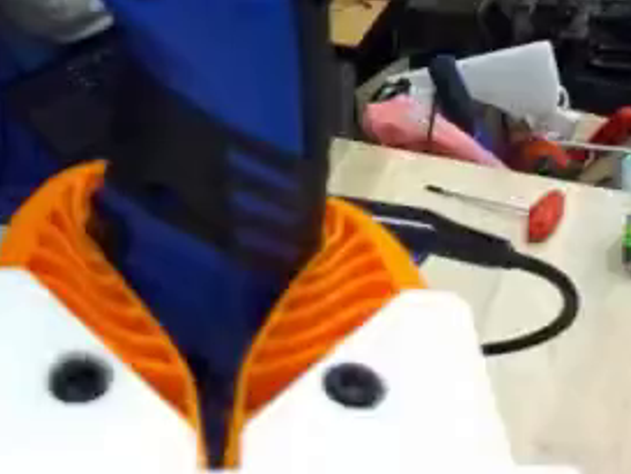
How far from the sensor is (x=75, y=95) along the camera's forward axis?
1.03 metres

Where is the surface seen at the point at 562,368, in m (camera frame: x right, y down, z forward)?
(0.176, 0.094, 0.660)

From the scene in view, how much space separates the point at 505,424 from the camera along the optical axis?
612 mm

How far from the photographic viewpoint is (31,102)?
1.03m

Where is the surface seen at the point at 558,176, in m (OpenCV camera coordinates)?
(0.283, -0.074, 1.053)

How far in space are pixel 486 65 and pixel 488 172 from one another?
0.26 metres

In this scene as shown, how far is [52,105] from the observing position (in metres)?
1.02

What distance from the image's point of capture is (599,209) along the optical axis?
836 mm

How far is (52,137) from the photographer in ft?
3.19

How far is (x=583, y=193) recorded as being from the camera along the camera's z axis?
859 millimetres

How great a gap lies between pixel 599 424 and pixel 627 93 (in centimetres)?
210.7

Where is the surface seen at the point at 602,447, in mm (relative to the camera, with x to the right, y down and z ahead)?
(184, 136, 603)

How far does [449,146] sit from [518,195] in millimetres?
205

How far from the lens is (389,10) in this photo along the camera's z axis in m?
1.62

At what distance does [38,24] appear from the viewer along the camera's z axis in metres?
1.49
